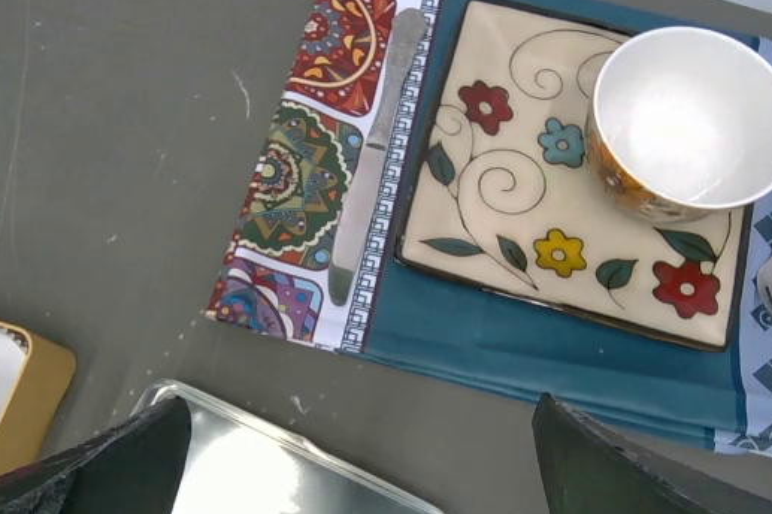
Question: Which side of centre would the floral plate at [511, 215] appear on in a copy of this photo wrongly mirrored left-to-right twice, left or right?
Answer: Right

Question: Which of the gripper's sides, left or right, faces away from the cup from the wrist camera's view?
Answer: Left

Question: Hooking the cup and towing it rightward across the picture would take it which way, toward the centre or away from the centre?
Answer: Away from the centre

